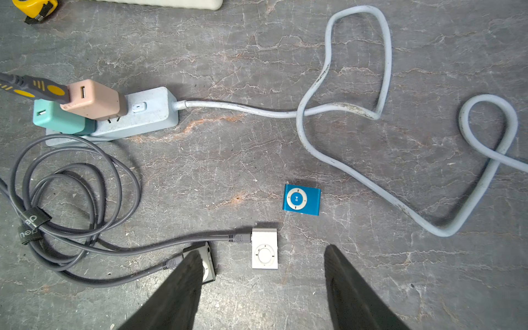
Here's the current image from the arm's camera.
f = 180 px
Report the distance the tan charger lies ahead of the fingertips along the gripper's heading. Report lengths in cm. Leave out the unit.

13.8

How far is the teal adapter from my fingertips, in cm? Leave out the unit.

25.9

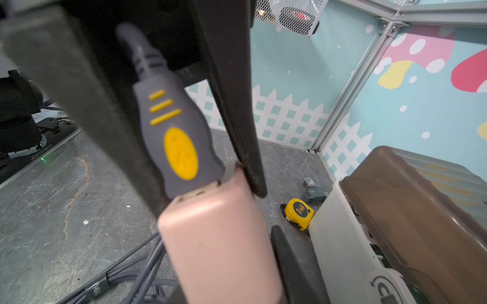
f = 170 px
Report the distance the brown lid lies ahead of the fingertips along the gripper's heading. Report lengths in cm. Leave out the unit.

8.4

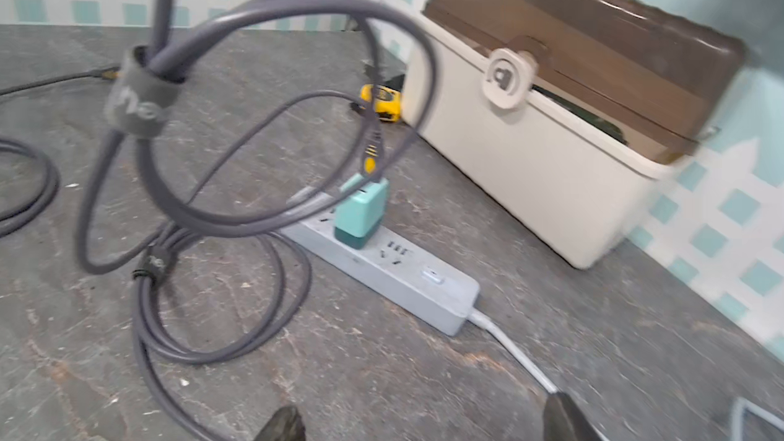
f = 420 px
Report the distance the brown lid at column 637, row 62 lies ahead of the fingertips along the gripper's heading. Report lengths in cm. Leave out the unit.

29.7

